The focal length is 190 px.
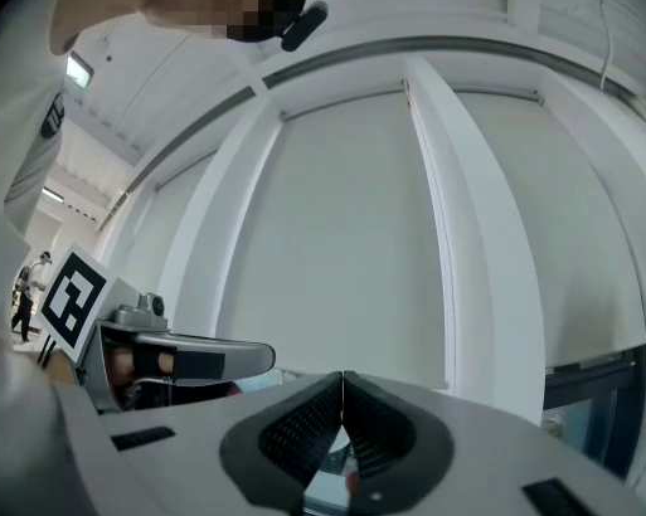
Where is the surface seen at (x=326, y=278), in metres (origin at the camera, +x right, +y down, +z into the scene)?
(0.010, 0.057, 0.519)

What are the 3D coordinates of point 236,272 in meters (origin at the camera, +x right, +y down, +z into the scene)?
(-0.314, 0.048, 0.663)

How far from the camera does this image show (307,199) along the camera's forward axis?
0.67 metres

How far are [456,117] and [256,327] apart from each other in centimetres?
80.9

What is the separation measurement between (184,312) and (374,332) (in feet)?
1.87

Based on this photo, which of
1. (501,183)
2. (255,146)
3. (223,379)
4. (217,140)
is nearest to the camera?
(223,379)

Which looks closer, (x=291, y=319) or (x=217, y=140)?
(x=291, y=319)

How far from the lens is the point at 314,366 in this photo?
43.4 cm

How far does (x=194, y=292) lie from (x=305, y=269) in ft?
1.24

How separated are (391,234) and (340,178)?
0.972 feet

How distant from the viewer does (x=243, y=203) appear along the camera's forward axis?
0.79 meters

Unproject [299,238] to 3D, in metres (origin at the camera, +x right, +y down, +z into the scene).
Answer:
(-0.077, -0.063, 0.611)

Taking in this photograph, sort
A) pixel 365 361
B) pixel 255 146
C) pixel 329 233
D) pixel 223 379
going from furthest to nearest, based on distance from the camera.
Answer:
pixel 255 146 > pixel 329 233 > pixel 365 361 > pixel 223 379

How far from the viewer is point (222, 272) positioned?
0.67 m

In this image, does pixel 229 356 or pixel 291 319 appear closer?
pixel 229 356

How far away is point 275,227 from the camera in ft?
2.21

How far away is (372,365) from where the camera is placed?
0.39 metres

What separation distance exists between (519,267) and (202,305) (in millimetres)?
816

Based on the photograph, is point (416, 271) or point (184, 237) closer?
point (416, 271)

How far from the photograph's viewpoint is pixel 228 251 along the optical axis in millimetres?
706

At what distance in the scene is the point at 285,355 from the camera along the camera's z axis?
0.47 meters

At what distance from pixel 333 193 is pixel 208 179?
1.775 feet

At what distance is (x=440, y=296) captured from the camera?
15.30 inches
